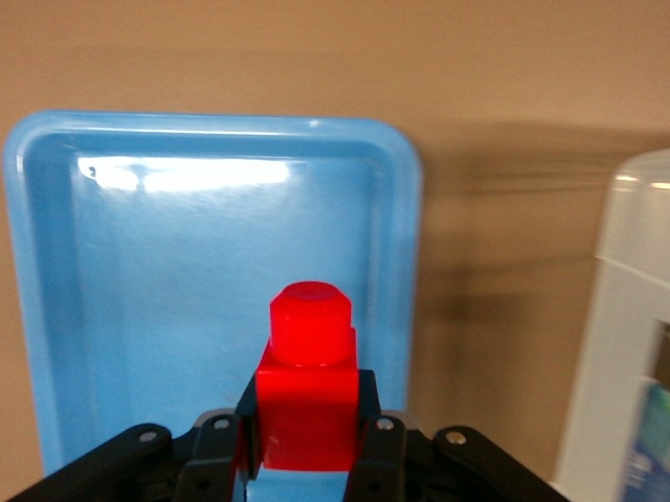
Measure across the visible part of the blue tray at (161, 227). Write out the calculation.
Physical size ≈ 26.2 cm
Opposite edges: (21, 295), (416, 242)
Size in the image = √((416 − 21)² + (295 − 242)²) = 399 px
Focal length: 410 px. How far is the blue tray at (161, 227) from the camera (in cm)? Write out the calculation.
Depth = focal length × physical size ÷ size in the image = 410 × 26.2 ÷ 399 = 26.9 cm
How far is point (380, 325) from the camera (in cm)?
28.8
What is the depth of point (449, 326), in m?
0.298
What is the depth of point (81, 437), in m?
0.305
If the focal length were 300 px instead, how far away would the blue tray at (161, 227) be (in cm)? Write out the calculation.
Depth = focal length × physical size ÷ size in the image = 300 × 26.2 ÷ 399 = 19.7 cm
